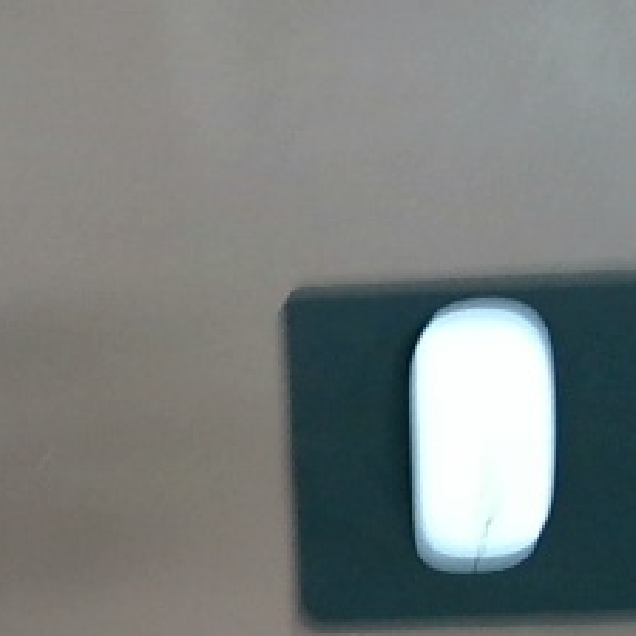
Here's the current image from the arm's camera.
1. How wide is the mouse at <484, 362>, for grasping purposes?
approx. 6.3 centimetres
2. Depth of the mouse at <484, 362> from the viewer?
approx. 48.8 centimetres
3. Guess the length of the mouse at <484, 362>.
approx. 12.6 centimetres
